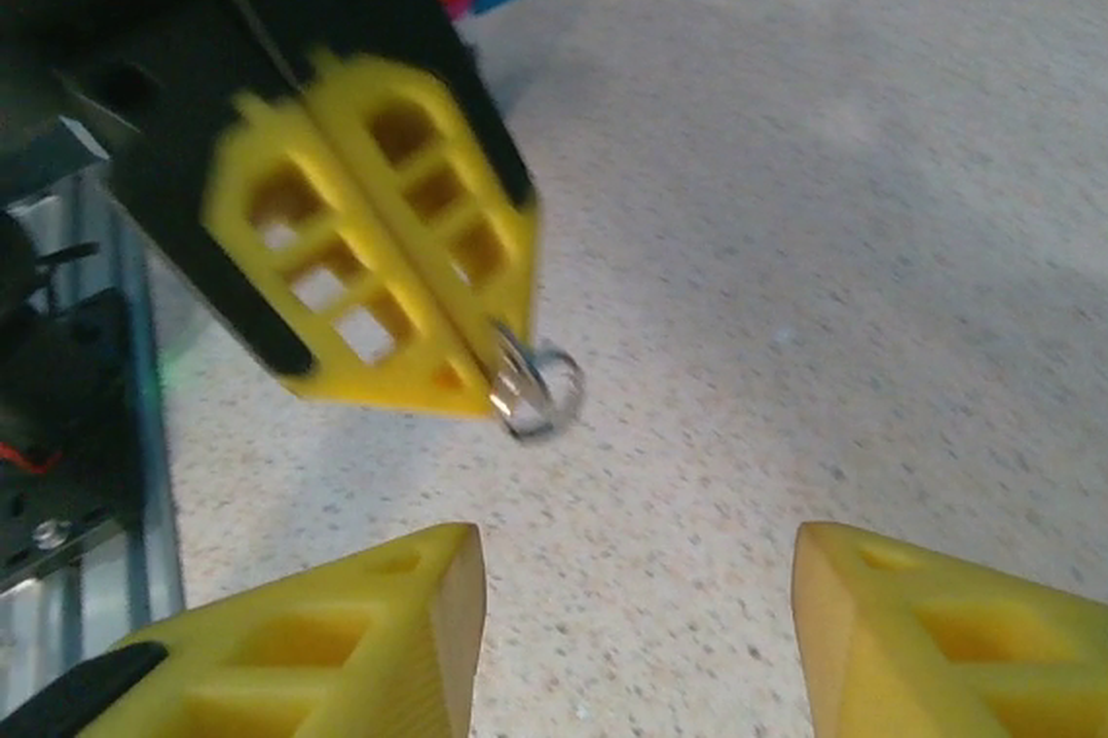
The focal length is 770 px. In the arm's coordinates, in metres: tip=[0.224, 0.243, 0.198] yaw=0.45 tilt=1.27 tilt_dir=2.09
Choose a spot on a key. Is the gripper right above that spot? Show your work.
Key: pixel (520, 380)
Where the gripper would land: below the picture
Error right in the picture ≈ -0.019 m
Error up in the picture ≈ 0.032 m
Picture right, in the arm's axes = (cos(yaw), sin(yaw)) = (cos(0.45), sin(0.45)) = (0.900, 0.435)
Picture up, in the arm's axes = (-sin(yaw), cos(yaw)) = (-0.435, 0.900)
Move = error right * picture right + error up * picture up = -0.019 * (0.900, 0.435) + 0.032 * (-0.435, 0.900) = (-0.031, 0.021) m
Target = tip + move = (0.224, 0.243) + (-0.031, 0.021) = (0.193, 0.264) m
Distance to move = sqrt((-0.031)^2 + 0.021^2) = 0.037 m
Lined up (within 0.02 m)? 0.037 >= 0.02, so no
